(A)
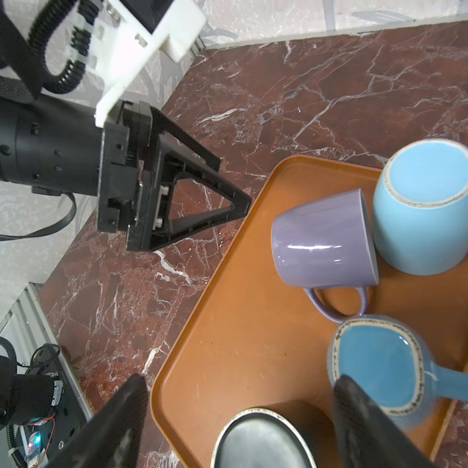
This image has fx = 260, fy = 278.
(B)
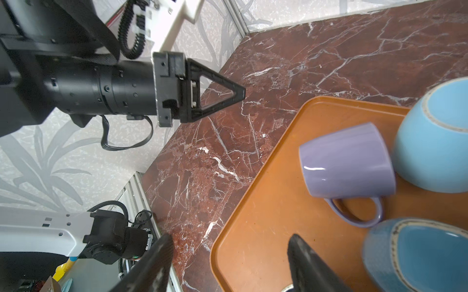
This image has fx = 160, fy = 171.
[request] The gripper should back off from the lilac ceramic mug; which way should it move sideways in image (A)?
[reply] left
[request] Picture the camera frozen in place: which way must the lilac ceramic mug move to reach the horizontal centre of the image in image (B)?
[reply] left
